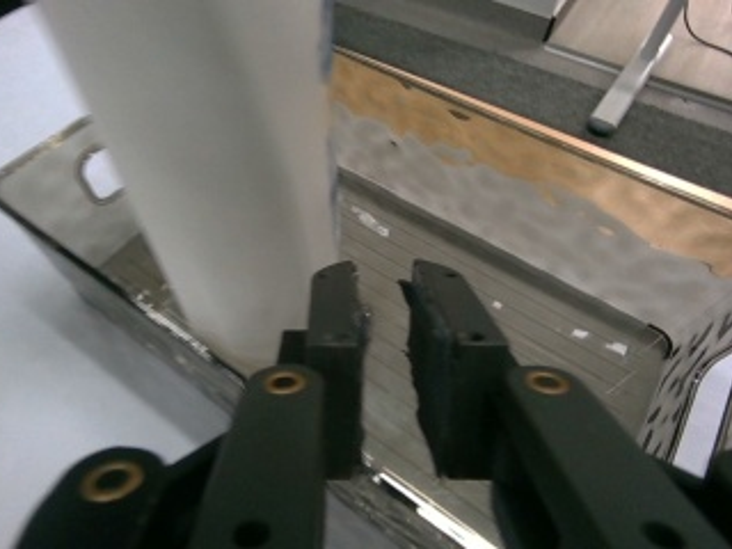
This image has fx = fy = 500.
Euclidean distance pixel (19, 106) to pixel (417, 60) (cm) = 130.2
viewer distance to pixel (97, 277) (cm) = 16.3
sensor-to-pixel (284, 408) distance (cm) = 6.5
